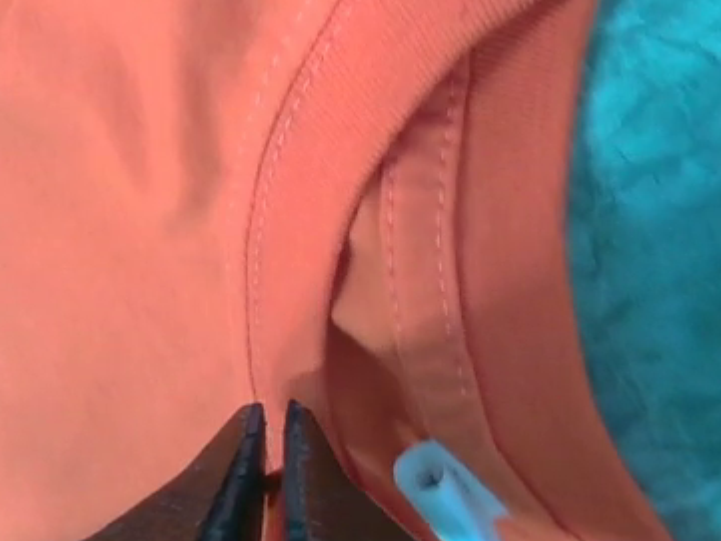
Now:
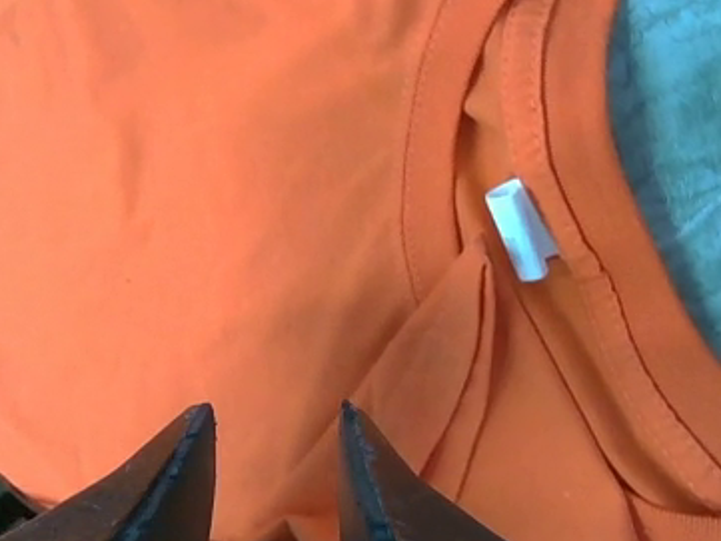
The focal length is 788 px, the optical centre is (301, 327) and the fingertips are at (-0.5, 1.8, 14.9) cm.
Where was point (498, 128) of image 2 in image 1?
[394, 359]
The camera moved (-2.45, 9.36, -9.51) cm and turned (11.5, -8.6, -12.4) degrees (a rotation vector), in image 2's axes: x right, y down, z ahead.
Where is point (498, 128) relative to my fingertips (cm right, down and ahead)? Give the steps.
Match in image 1: (394, 359)
Lens distortion: small
With the camera's turn undone = (394, 359) rotated by (-11.5, 8.6, 12.4) degrees = (494, 557)
Parallax in y = 557 - 128 = 429 px
Pixels from centre = 557 - 327 = 230 px
Depth = (focal length × move down - pixels from centre × move ahead) / parallax = (788 × 9.36 - 230 × (-9.51)) / 429 = (7375.68 - (-2187.3)) / 429 = 9562.98 / 429 = 22.3 cm
Right of the camera = (x - centre x) × depth / focal length = (498 - 301) × 22.3 / 788 = 5.6 cm
Down from the camera = (y - centre y) × depth / focal length = (128 - 327) × 22.3 / 788 = -5.6 cm
From the fingertips = (right, down, depth) - fingertips = (5.6, -5.6, 22.3) - (-0.5, 1.8, 14.9) = (6.1, -7.4, 7.4) cm
If I closed now, would that point be between the fingertips? no
